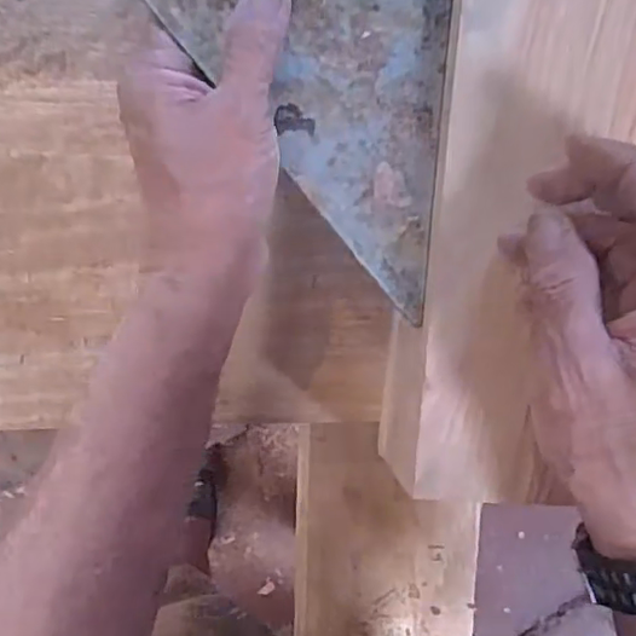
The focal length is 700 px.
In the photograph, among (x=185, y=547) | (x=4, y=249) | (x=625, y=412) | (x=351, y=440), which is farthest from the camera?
(x=185, y=547)

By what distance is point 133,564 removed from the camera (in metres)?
0.285

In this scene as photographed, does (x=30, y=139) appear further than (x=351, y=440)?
No

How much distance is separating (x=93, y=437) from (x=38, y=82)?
216mm

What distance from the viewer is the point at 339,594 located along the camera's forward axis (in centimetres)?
48.2

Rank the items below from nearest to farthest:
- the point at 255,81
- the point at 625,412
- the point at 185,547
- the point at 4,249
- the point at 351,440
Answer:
the point at 625,412
the point at 255,81
the point at 4,249
the point at 351,440
the point at 185,547

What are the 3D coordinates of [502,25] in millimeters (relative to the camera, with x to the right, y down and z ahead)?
(78, -124, 318)

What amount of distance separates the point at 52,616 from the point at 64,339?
0.583 ft

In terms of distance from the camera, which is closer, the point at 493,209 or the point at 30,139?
the point at 493,209

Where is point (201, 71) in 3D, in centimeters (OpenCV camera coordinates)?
(-5.2, -10.8, 32.1)

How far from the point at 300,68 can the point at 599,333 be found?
0.568ft

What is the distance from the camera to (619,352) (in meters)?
0.269

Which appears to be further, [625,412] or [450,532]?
[450,532]

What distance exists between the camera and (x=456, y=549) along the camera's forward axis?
489 mm

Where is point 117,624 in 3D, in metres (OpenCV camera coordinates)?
(-0.084, 0.129, 0.281)

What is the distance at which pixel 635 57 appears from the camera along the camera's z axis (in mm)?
327

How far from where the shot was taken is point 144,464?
0.287 metres

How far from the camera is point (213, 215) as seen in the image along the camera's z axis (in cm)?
29.5

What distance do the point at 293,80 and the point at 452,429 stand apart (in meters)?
0.175

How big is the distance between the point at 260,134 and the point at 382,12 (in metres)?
0.085

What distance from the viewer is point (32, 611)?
0.256 meters

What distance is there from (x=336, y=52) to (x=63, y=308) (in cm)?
20.2

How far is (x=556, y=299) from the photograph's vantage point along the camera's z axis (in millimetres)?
276
